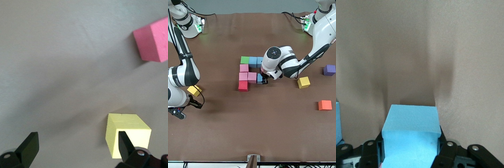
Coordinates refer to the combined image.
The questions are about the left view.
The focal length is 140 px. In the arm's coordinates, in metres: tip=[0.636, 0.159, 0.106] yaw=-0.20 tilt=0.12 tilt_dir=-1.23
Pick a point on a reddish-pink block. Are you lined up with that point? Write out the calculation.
Reddish-pink block: at (165, 35)
Going straight down, the gripper lands at: (78, 102)
Offset right in the image ≈ 0.133 m
Offset up in the image ≈ 0.120 m
Image right, in the arm's axes = (cos(yaw), sin(yaw)) = (cos(-0.20), sin(-0.20)) = (0.980, -0.199)
Image up, in the arm's axes = (-sin(yaw), cos(yaw)) = (0.199, 0.980)
Move = offset right × image right + offset up × image up = 0.133 × (0.980, -0.199) + 0.120 × (0.199, 0.980) = (0.154, 0.091) m
Goal = tip + move = (0.636, 0.159) + (0.154, 0.091) = (0.790, 0.250) m
Distance to move = √(0.154² + 0.091²) = 0.179 m
Lined up (within 0.02 m)? 0.179 ≥ 0.02, so no
